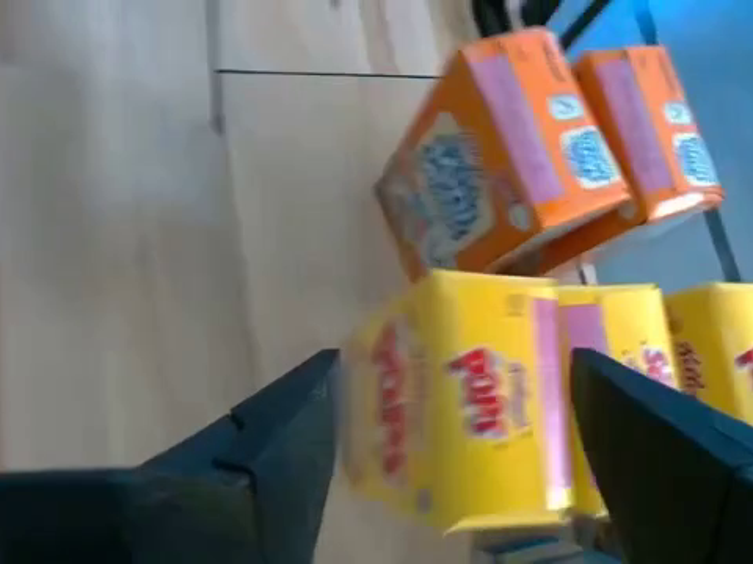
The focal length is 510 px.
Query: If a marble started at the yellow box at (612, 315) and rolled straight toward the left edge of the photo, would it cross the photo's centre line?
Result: yes
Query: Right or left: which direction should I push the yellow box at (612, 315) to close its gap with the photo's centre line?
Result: left
